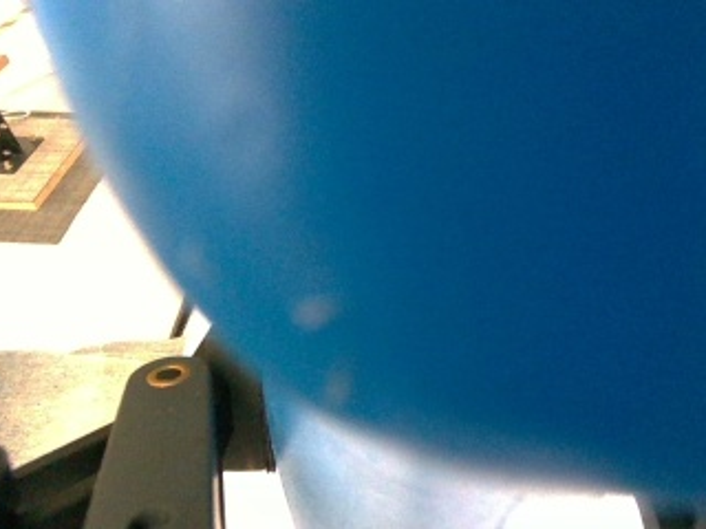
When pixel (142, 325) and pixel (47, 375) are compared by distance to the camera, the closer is pixel (47, 375).
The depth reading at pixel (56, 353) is 345 mm.
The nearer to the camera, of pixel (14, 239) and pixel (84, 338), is pixel (84, 338).
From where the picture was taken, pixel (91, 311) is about 1062 mm away.
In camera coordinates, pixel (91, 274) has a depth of 1136 mm.
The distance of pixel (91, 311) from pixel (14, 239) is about 355 mm.
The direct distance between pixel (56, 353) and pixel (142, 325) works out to 733 mm.
